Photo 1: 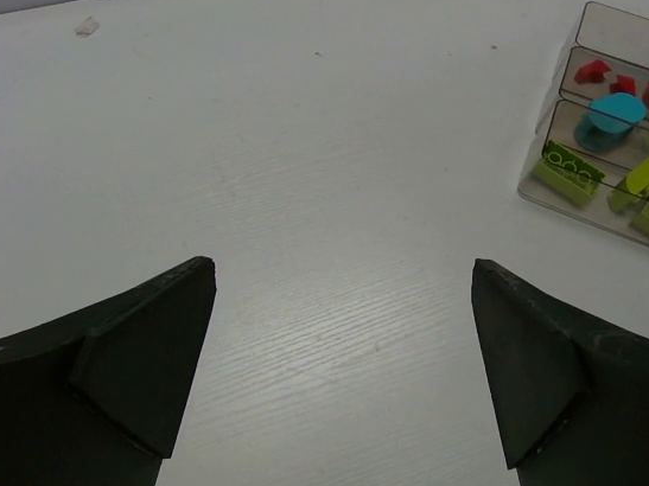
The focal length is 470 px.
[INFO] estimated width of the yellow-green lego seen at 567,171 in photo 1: 6 cm.
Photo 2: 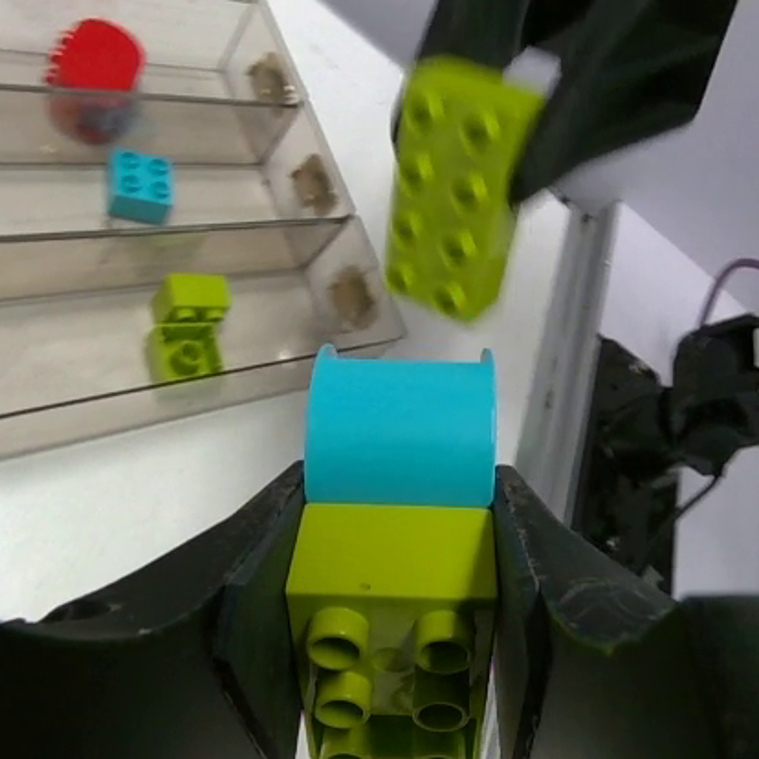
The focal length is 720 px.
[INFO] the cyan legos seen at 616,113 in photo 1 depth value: 47 cm.
